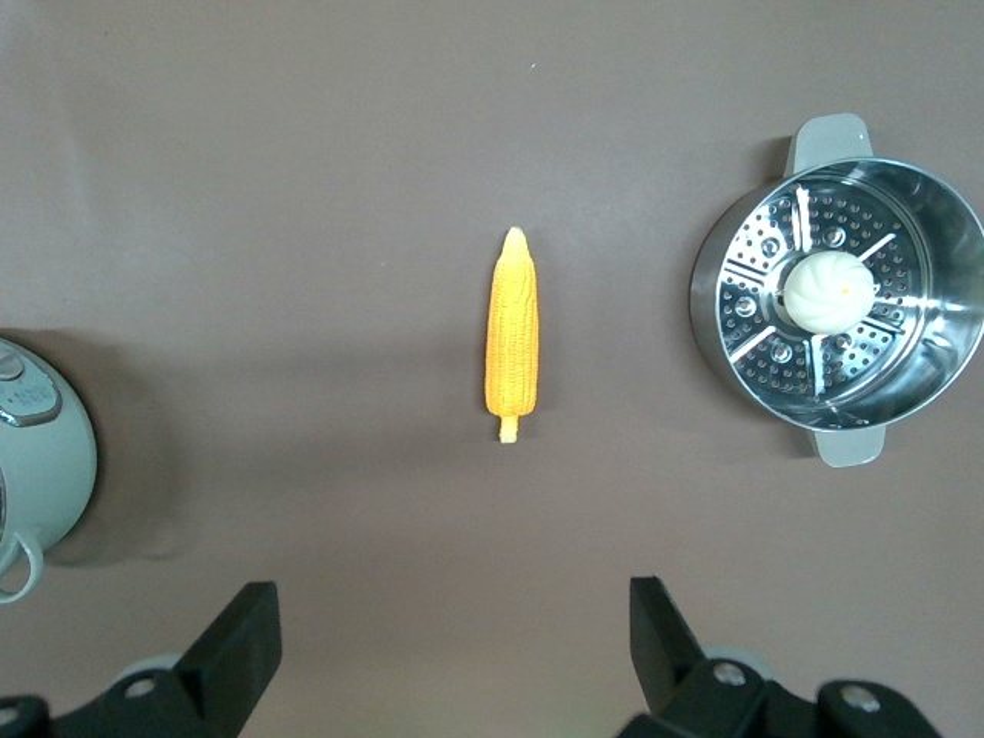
Tell me how wide the corn is. Report lengths in inches. A rough figure will do.
=> 2 in.
How long is it, the corn? Report lengths in inches. A rough figure will do.
=> 8 in.
